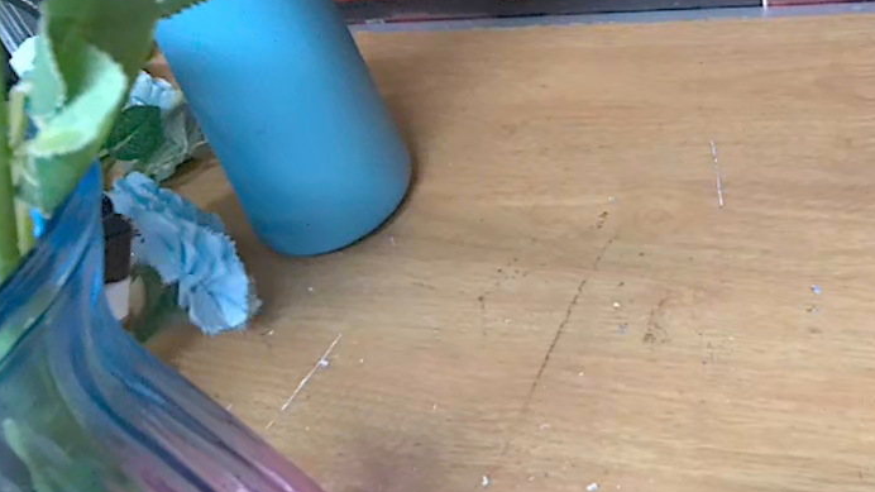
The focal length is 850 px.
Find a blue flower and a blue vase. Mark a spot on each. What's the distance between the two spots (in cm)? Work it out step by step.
Blue flower: at (176, 238), depth ~ 38.4 cm
Blue vase: at (269, 68), depth ~ 42.8 cm
Difference across the image ~ 8.3 cm
Depth difference = 42.8 - 38.4 = 4.4 cm
Total distance = sqrt(difference across the image**2 + depth difference**2) = sqrt(8.3**2 + 4.4**2) = 9.4 cm
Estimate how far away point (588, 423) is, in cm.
36.6
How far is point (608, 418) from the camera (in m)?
0.367
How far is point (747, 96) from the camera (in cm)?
49.5
